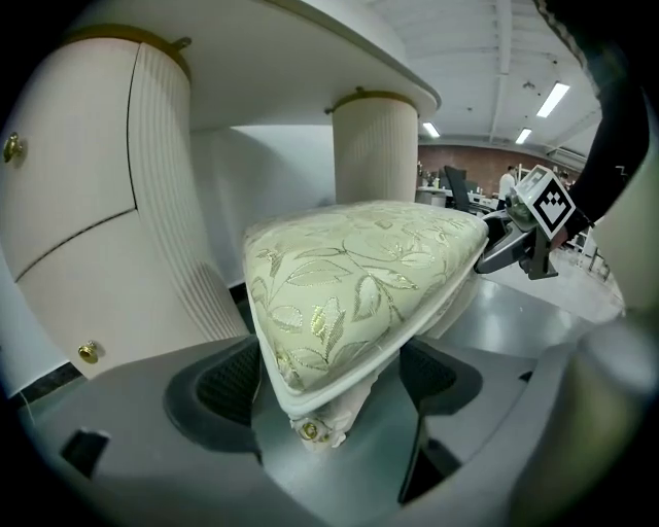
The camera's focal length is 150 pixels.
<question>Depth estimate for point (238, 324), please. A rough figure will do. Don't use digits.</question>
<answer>thirty-two centimetres</answer>
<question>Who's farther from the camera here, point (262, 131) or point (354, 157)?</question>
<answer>point (262, 131)</answer>
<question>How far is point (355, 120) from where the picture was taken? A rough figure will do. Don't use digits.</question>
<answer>thirty-three centimetres</answer>
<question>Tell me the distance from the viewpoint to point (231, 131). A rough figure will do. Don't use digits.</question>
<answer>forty-two centimetres</answer>
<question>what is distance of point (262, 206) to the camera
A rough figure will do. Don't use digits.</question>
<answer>sixty-two centimetres</answer>
